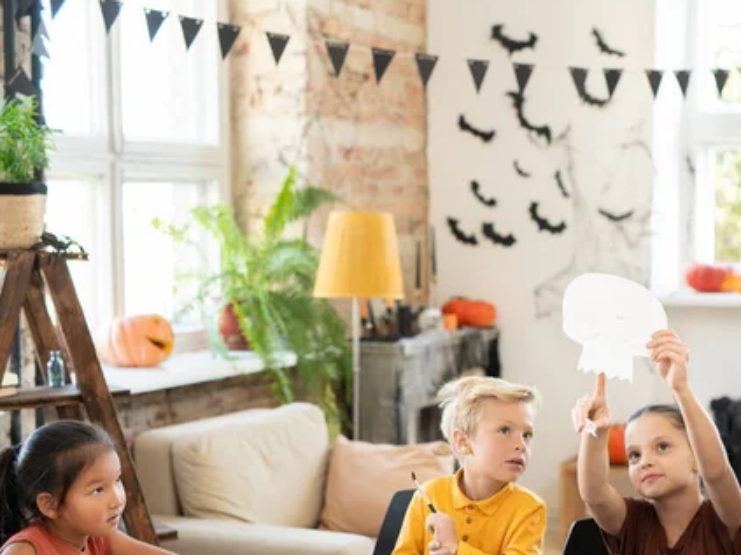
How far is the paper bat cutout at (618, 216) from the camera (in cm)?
581.6
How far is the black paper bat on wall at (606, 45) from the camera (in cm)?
572.7
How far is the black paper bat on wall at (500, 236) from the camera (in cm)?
598.0
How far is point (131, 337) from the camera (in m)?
4.45
